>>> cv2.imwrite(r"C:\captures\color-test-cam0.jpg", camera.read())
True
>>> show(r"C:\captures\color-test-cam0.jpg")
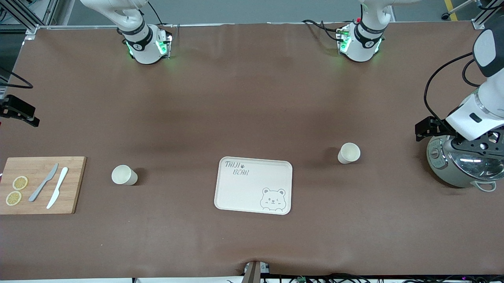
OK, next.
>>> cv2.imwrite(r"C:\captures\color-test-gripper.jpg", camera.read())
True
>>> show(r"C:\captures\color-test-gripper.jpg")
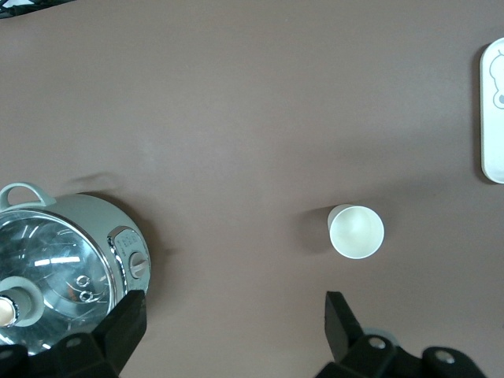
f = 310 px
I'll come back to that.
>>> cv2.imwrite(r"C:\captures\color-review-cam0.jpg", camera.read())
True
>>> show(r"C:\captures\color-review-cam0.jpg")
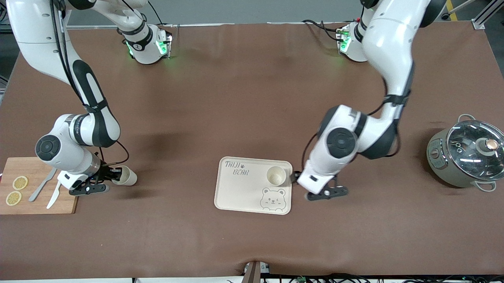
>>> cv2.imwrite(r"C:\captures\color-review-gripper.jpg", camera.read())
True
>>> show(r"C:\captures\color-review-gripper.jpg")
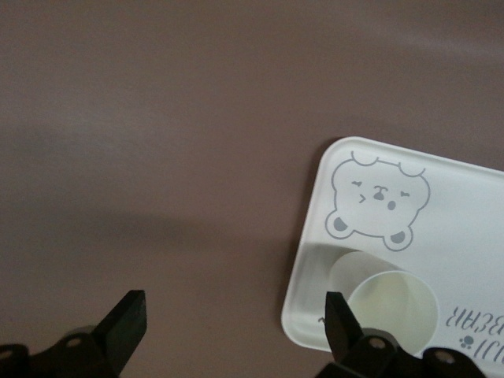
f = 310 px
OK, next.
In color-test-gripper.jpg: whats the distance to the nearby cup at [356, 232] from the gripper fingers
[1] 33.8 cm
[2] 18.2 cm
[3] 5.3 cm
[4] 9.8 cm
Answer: 1
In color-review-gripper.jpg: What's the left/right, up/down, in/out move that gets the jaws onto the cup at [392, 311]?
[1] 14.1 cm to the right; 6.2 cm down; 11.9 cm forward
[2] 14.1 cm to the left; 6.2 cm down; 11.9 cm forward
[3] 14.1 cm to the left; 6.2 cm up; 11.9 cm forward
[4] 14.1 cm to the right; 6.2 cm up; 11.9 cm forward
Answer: 1
